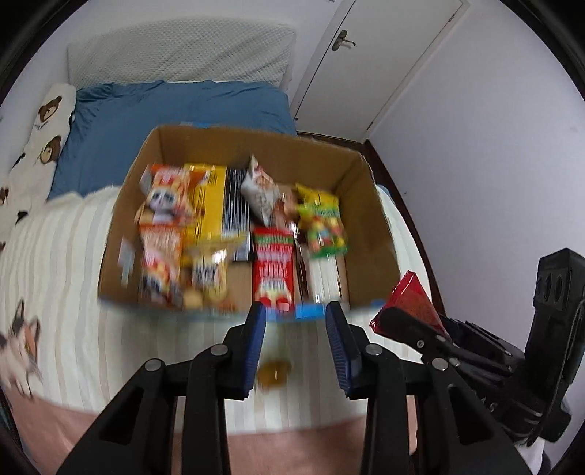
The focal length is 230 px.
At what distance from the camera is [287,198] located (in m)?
0.366

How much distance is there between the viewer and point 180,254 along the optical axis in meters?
0.249

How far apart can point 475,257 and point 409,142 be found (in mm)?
1109

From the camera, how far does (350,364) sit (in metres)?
0.071

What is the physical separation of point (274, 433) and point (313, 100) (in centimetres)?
193.1

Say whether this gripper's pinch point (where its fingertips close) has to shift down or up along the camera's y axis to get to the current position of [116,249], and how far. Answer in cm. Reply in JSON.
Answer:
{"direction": "up", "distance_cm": 3.3}

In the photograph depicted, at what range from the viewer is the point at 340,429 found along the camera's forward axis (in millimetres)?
273

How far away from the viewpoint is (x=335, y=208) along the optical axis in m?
0.376

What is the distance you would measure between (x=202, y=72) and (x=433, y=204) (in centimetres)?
190.6

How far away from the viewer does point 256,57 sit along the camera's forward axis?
1.000m

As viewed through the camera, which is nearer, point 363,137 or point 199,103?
point 199,103

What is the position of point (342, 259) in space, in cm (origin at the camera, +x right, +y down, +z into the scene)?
(8.4, 2.0, 37.8)

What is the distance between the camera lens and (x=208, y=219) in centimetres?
29.1

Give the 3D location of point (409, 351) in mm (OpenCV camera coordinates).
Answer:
(214, 192, 344)

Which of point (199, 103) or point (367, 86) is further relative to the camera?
point (367, 86)

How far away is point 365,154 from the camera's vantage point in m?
1.989

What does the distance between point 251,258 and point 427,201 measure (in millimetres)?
1752

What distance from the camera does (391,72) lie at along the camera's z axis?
126.2 centimetres

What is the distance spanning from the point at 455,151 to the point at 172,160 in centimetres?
177.2

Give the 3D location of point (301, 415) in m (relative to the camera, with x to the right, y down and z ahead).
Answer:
(0.011, 0.252, 0.268)

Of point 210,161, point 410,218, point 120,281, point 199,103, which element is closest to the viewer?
point 120,281

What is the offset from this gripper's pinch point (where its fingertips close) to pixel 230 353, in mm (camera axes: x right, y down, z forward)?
(-23, 5, -55)

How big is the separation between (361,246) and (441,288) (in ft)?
5.332

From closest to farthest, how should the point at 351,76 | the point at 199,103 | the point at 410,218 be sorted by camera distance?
the point at 199,103 < the point at 351,76 < the point at 410,218

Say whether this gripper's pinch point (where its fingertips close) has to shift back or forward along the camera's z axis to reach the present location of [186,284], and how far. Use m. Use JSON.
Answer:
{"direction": "forward", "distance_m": 0.115}

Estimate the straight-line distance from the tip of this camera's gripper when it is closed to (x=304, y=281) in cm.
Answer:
19.8

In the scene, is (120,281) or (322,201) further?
(322,201)
